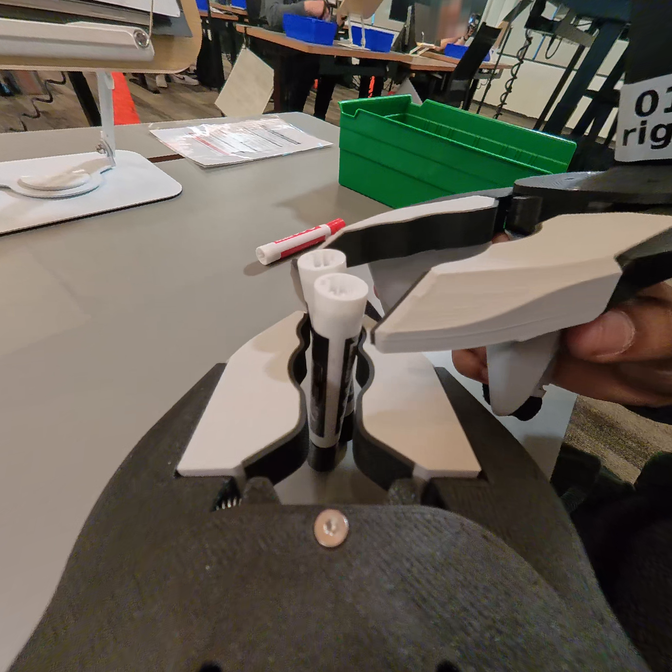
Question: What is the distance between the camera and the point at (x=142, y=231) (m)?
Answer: 0.300 m

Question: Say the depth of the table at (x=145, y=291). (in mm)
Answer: 244 mm

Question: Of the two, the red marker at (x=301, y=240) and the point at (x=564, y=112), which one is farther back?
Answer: the point at (x=564, y=112)

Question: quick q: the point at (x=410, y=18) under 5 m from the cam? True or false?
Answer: true

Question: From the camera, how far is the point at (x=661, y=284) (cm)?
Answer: 9.2 cm

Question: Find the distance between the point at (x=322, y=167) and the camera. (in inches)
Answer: 19.4 in

